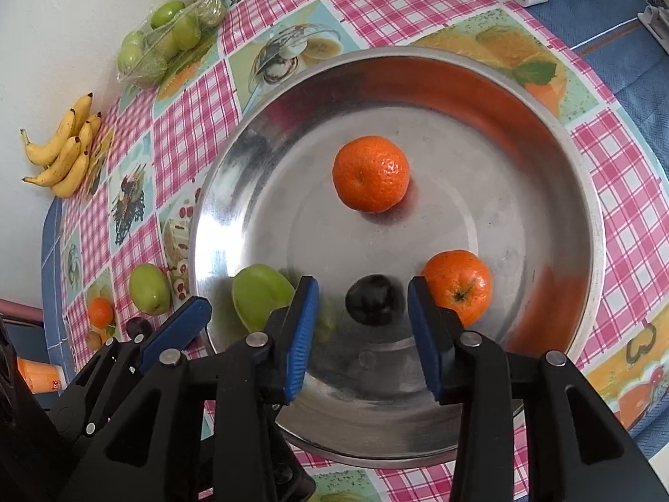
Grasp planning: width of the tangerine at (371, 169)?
To fit around the tangerine at (371, 169), the fingers should spread 0.038 metres.
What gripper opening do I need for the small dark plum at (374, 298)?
The span of the small dark plum at (374, 298) from edge to edge is 0.027 metres.
